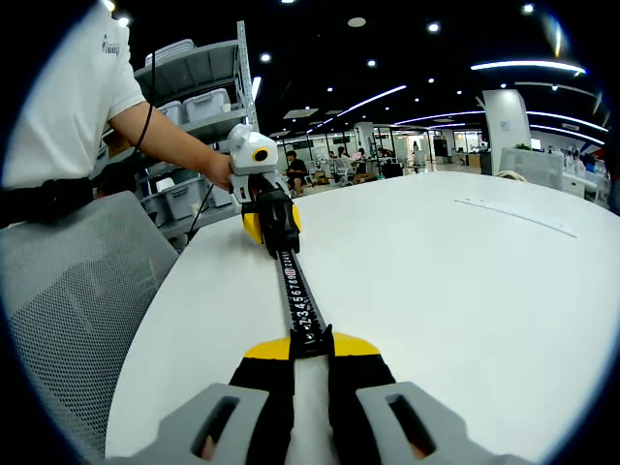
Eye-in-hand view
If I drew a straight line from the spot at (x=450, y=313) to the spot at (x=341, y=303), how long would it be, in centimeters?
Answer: 8.8 cm
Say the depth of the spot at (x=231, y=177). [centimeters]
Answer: 33.0 cm
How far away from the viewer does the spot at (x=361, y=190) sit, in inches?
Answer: 24.6 in
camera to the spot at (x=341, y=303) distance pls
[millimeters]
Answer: 160 mm
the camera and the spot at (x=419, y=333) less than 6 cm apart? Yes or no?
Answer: No
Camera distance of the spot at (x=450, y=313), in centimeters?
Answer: 11.7 cm
